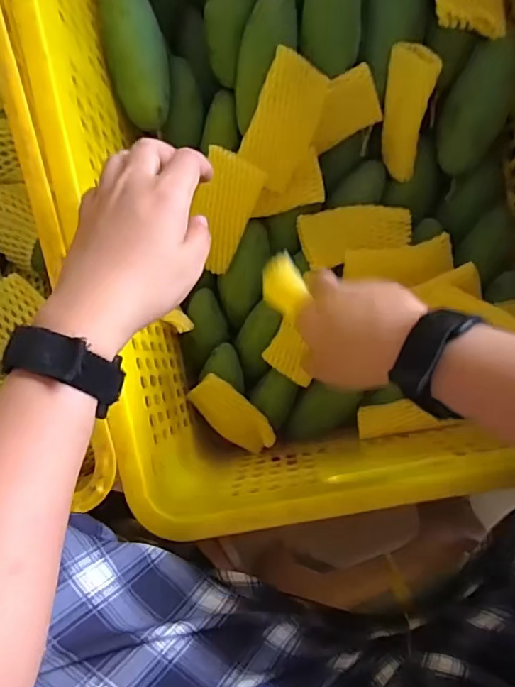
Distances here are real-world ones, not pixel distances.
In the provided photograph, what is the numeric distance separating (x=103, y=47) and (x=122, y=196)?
0.351 meters

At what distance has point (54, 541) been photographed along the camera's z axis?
24.0cm

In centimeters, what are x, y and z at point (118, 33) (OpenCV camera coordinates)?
(-13.3, -28.5, 54.3)

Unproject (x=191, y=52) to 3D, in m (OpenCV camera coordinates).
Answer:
(-0.077, -0.320, 0.650)

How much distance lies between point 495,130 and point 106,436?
464 millimetres

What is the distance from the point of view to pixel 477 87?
1.729 ft

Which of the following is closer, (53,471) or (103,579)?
(53,471)

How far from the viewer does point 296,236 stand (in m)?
0.600

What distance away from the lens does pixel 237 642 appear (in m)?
0.332

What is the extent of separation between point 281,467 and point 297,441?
11.7 centimetres

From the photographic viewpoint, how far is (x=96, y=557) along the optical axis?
305 millimetres

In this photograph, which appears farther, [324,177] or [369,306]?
[324,177]

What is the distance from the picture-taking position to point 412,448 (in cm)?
49.2

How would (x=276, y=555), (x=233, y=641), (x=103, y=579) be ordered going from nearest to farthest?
(x=103, y=579) < (x=233, y=641) < (x=276, y=555)

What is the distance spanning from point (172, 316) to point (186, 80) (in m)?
0.261

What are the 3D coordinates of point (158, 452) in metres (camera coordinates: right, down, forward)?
(-0.087, 0.099, 0.446)

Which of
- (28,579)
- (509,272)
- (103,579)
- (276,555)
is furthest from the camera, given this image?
(276,555)

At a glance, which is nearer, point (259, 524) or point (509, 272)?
point (259, 524)

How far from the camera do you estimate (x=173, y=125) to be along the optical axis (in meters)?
0.615

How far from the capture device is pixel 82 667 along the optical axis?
0.264 meters

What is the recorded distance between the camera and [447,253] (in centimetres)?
55.9

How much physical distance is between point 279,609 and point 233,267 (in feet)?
1.152
